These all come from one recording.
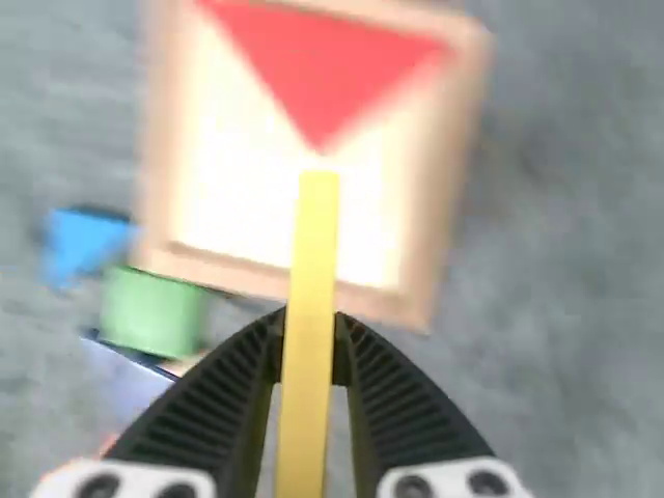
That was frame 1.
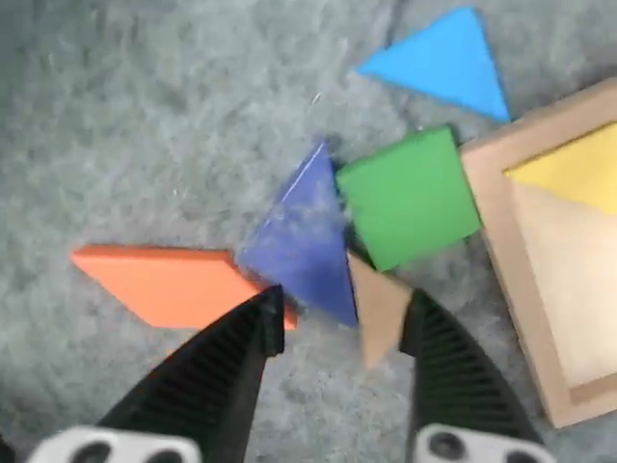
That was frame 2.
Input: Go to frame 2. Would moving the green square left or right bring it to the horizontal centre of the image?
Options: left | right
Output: left
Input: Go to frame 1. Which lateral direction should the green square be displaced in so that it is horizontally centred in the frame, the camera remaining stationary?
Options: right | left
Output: right
